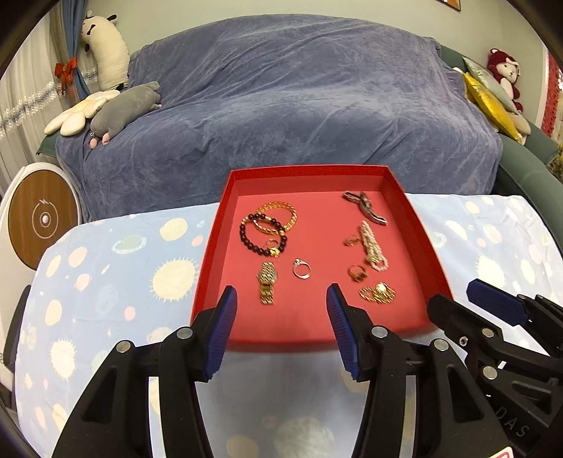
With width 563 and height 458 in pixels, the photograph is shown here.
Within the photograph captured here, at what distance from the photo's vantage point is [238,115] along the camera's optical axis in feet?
2.169

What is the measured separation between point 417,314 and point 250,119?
712mm

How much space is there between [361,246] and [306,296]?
0.098m

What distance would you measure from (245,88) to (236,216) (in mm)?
857

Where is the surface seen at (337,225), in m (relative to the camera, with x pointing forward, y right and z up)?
(0.288, 0.074, 0.015)

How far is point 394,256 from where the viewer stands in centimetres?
24.8

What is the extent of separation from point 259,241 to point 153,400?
233 mm

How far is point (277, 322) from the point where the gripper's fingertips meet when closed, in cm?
9.3

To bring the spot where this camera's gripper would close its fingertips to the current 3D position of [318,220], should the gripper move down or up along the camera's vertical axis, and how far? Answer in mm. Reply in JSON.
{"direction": "up", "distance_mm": 57}

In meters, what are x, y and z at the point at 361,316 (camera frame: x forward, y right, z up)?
(0.087, 0.034, -0.035)

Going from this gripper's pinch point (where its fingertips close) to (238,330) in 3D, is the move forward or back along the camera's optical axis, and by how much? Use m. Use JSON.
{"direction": "forward", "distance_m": 0.073}

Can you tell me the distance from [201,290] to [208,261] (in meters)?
0.034

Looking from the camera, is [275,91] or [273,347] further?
[275,91]

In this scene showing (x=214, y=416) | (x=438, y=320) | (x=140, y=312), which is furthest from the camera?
(x=140, y=312)

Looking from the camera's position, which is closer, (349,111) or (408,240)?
(408,240)

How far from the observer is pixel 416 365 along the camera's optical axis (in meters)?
0.057

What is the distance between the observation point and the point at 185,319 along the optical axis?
211mm

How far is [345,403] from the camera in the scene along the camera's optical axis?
0.149m

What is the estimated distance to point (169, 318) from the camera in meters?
0.211

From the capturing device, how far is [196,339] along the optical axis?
0.235 feet

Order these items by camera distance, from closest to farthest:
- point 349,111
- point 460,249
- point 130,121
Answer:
point 460,249 → point 349,111 → point 130,121

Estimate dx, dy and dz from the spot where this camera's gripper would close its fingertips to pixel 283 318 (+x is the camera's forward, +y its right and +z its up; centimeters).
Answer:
(8.0, 0.1, -4.8)

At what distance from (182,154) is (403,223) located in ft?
2.433

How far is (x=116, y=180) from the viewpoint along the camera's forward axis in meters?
0.725

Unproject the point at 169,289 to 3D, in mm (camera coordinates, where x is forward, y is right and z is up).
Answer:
(236, -138, -64)

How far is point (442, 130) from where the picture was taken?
0.629 m

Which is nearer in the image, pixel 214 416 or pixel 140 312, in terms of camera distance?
pixel 214 416
